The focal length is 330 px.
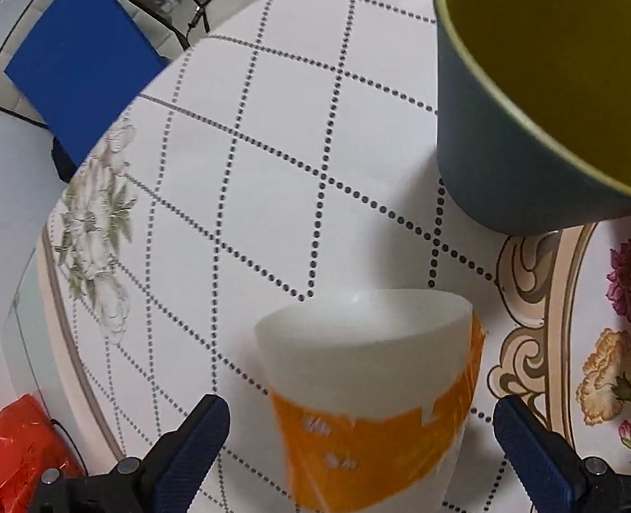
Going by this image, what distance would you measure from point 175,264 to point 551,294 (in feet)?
0.67

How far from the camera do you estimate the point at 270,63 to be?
0.559ft

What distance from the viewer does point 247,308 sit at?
0.553 feet

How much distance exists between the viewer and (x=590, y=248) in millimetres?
114

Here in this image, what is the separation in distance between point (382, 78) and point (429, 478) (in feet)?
0.58

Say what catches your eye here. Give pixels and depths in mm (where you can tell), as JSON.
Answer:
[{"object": "patterned tablecloth", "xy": [231, 197], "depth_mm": 174}, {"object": "red plastic bag", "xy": [4, 492]}, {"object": "blue-backed chair", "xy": [78, 58]}, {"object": "orange band", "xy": [375, 460]}]

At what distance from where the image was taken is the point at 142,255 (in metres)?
0.20

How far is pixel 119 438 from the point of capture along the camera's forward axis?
215 mm

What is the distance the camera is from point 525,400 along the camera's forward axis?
0.395ft

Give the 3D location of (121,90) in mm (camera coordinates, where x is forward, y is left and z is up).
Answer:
(509, 400, 346)

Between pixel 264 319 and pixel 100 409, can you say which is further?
pixel 100 409

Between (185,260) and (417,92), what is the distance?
157 mm

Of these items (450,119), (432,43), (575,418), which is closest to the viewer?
(450,119)

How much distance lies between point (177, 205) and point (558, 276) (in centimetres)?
21.2

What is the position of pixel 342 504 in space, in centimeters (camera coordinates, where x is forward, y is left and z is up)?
(7.8, -0.6, -7.6)

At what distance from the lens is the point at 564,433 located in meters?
0.11

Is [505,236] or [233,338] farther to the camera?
[233,338]

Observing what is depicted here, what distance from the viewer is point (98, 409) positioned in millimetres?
223
